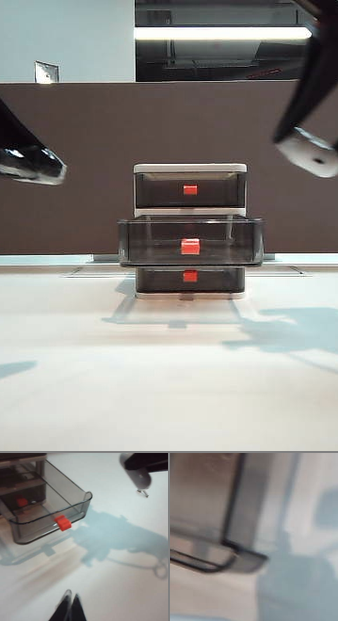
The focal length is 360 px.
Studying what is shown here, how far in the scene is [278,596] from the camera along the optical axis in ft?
0.814

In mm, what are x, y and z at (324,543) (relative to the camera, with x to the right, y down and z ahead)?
(46, 4, 242)

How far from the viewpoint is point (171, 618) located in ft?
0.299

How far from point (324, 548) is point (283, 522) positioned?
0.108ft

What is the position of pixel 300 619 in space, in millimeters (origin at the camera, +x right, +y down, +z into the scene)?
(29, 53, 240)

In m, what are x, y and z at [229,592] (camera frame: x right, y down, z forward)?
(-0.018, 0.040, 0.262)

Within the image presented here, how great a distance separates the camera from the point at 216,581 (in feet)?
0.879

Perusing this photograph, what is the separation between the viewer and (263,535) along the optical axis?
0.852 feet

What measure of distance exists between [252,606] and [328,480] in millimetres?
100

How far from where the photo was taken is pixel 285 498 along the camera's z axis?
0.258 metres

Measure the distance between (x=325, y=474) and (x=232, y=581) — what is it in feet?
0.325

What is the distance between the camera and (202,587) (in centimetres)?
27.1

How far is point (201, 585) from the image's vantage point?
27.2 centimetres

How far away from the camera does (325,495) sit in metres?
0.247

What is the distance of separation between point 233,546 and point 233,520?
0.042 ft

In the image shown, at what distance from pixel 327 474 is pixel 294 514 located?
0.034 m

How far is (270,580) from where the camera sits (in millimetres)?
252
